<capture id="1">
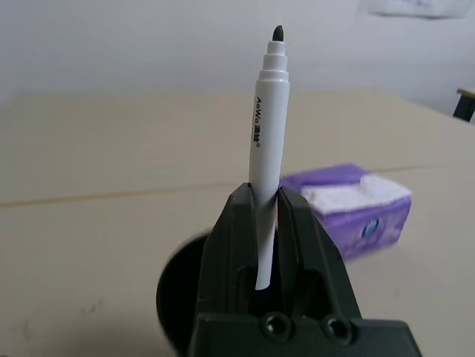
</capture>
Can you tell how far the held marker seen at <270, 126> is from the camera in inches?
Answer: 4.6 in
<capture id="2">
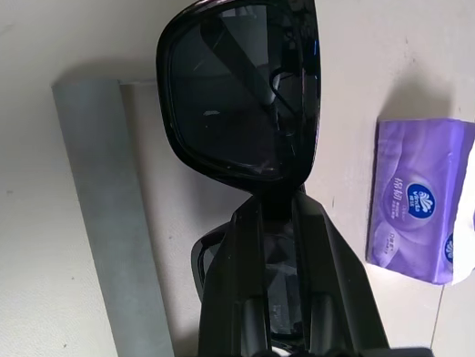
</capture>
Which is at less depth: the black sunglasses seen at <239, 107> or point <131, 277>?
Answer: The black sunglasses seen at <239, 107>
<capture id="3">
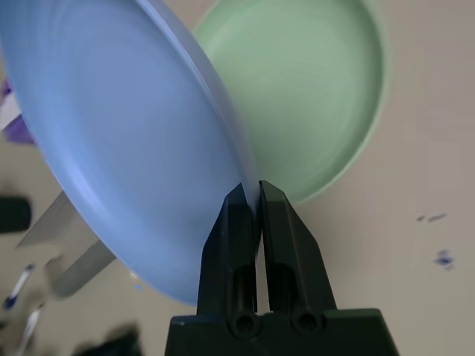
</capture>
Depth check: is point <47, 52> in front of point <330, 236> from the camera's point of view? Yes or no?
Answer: Yes
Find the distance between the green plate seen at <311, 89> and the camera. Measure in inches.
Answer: 8.9 in
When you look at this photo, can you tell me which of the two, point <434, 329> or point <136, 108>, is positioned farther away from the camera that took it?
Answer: Point <434, 329>
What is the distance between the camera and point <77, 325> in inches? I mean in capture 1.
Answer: 8.8 in
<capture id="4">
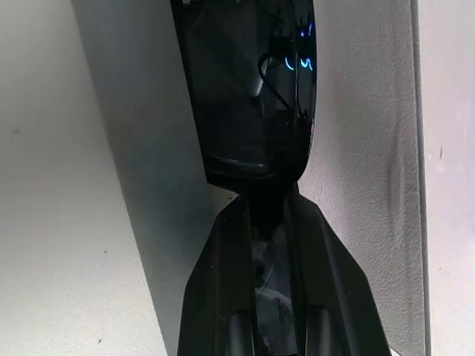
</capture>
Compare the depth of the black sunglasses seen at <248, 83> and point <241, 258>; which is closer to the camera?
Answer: Point <241, 258>
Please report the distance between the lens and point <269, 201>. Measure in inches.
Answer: 4.9 in
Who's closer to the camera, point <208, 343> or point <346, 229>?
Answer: Point <208, 343>
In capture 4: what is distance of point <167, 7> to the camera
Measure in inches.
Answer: 4.5 in
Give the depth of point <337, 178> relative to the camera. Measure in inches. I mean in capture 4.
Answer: 6.6 in
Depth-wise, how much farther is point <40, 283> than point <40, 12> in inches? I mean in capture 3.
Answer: 12.0 in
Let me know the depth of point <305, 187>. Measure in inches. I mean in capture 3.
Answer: 8.5 in
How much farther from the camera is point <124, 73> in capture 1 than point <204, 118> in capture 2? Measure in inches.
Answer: 30.6 in
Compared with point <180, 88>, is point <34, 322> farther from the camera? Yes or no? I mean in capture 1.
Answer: No
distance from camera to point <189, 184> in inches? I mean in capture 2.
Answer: 7.7 in
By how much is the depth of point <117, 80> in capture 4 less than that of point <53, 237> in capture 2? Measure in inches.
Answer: 1.9 in
